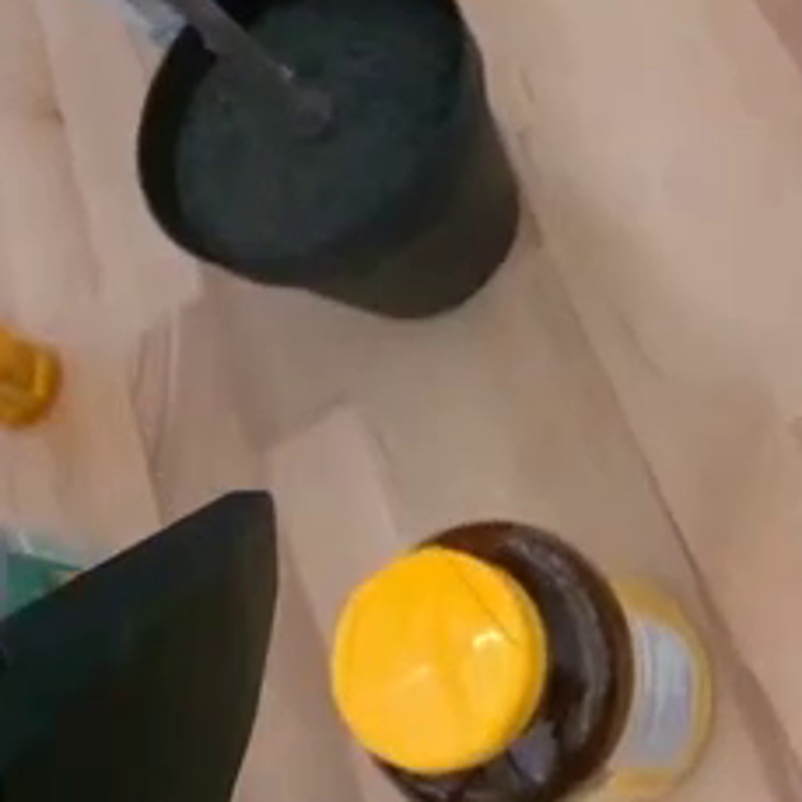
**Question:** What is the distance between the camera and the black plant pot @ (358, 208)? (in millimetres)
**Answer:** 356 millimetres from the camera.

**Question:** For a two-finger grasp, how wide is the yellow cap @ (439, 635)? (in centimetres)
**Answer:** Just about 4.7 centimetres.

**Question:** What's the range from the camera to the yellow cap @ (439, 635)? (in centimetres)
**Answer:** Depth: 24.6 centimetres.

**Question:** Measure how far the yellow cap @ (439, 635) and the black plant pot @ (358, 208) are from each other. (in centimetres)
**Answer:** Straight line: 15.5 centimetres.

